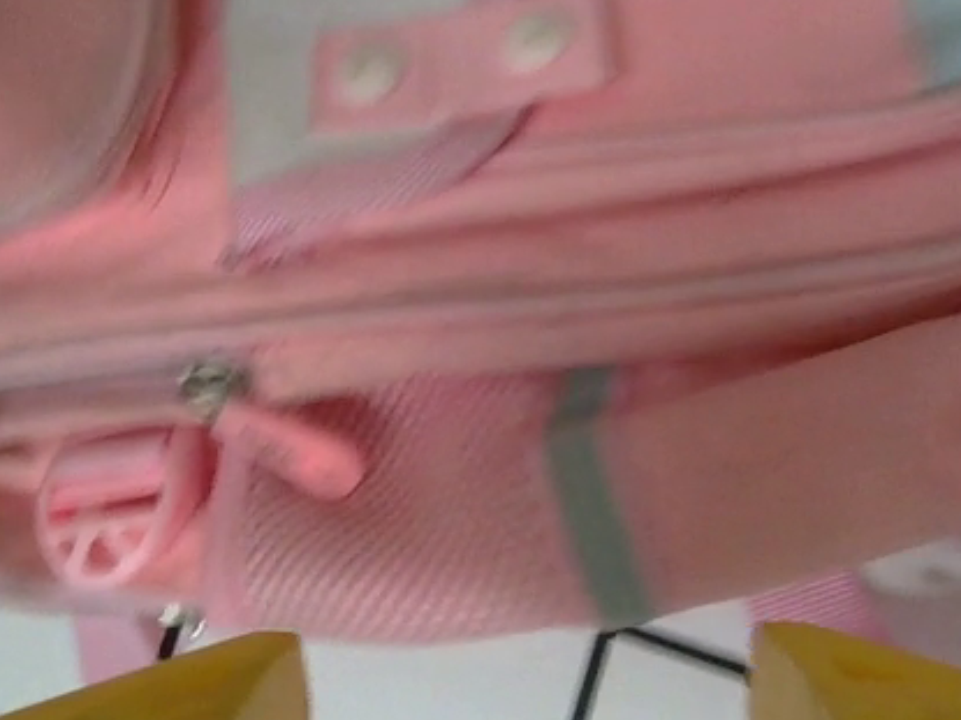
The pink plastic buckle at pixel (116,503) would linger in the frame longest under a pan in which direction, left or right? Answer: left
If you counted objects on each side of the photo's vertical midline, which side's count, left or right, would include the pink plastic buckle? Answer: left
